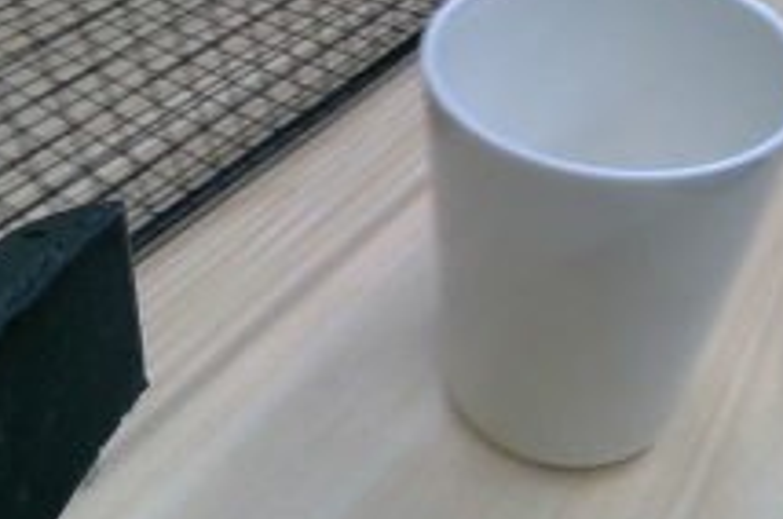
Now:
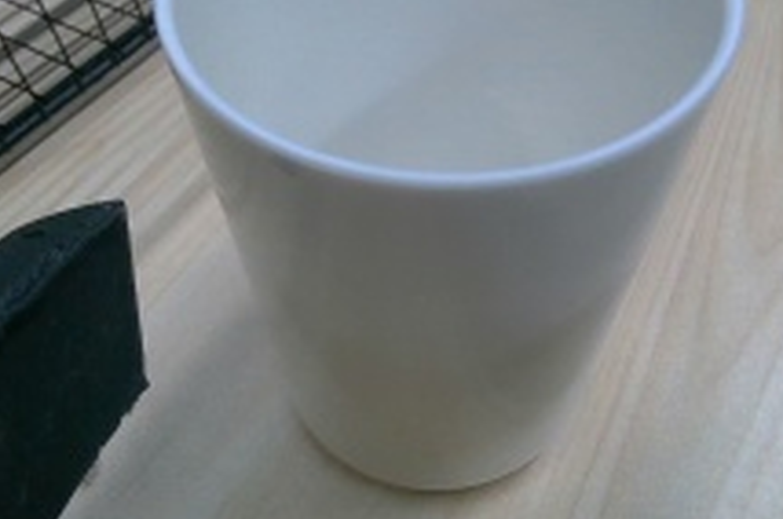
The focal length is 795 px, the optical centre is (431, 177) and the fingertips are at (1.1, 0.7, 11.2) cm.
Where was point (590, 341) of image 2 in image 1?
[691, 355]
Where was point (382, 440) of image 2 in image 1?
[529, 408]
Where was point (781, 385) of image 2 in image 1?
out of view
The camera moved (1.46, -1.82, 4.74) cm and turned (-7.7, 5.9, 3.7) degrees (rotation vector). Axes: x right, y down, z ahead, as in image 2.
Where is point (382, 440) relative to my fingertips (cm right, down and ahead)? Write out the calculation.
In image 1: (529, 408)
Lens distortion: small
Without the rotation = (529, 408) rotated by (7.7, -5.9, -3.7) degrees = (456, 291)
Disparity in y = 291 − 440 = -149 px
Pixels from centre = 291 − 177 = 114 px
Depth = (focal length × move down − pixels from centre × move ahead) ÷ disparity = (795 × (-1.82) − 114 × 4.74) ÷ (-149) = (-1446.9 − 540.36) ÷ (-149) = -1987.26 ÷ (-149) = 13.3 cm
Right of the camera = (x − centre x) × depth ÷ focal length = (382 − 431) × 13.3 ÷ 795 = -0.8 cm
Down from the camera = (y − centre y) × depth ÷ focal length = (440 − 177) × 13.3 ÷ 795 = 4.4 cm
From the fingertips = (right, down, depth) − fingertips = (-0.8, 4.4, 13.3) − (1.1, 0.7, 11.2) = (-1.9, 3.7, 2.1) cm
Between the fingers? no
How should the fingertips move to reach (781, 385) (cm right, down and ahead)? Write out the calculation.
In image 1: out of view, so can't triangulate
Depth by eye ≈ 17.1 cm
Right of the camera = (x − centre x) × depth ÷ focal length = (781 − 431) × 17.1 ÷ 795 = 7.5 cm
Down from the camera = (y − centre y) × depth ÷ focal length = (385 − 177) × 17.1 ÷ 795 = 4.5 cm
From the fingertips = (right, down, depth) − fingertips = (7.5, 4.5, 17.1) − (1.1, 0.7, 11.2) = (6.4, 3.8, 5.9) cm
Between the fingers? no
